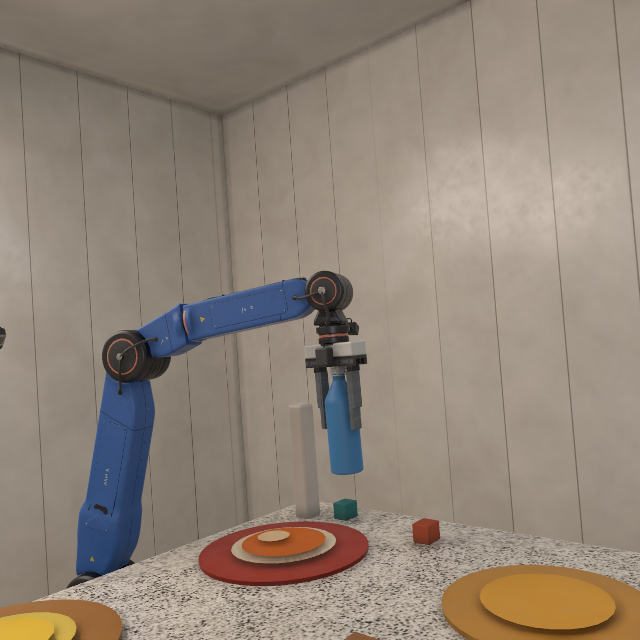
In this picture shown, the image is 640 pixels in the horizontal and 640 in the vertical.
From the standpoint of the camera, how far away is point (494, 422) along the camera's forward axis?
2761 mm

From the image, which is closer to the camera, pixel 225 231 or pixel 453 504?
pixel 453 504

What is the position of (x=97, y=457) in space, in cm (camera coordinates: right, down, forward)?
(-51.2, 31.6, 137.7)

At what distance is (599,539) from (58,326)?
105.76 inches

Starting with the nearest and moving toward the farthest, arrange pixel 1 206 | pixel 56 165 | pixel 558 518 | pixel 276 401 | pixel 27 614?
pixel 27 614
pixel 558 518
pixel 1 206
pixel 56 165
pixel 276 401

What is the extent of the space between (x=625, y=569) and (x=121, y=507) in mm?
1036

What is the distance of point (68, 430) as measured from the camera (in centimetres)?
302.8

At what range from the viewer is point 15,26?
2748 millimetres

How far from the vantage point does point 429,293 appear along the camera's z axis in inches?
116.96

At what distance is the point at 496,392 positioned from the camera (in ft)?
9.029

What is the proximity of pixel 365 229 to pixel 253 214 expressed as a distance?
0.894m

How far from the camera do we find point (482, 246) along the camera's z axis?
2783mm

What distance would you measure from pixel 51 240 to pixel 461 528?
254.1 centimetres

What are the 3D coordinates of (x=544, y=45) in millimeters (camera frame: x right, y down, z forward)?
(967, -1182, 2578)

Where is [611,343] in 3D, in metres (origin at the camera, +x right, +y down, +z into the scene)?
(1.182, 0.095, 2.427)

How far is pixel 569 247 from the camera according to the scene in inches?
99.48

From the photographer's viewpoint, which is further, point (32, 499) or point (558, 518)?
point (32, 499)

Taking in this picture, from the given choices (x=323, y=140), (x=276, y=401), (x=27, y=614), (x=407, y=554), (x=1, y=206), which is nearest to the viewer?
(x=27, y=614)

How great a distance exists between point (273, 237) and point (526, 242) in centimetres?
158.8

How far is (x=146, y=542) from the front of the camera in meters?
3.311

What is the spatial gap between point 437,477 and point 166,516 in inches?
61.67

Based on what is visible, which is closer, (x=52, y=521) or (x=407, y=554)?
(x=407, y=554)

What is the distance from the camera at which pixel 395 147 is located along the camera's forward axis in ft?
10.118
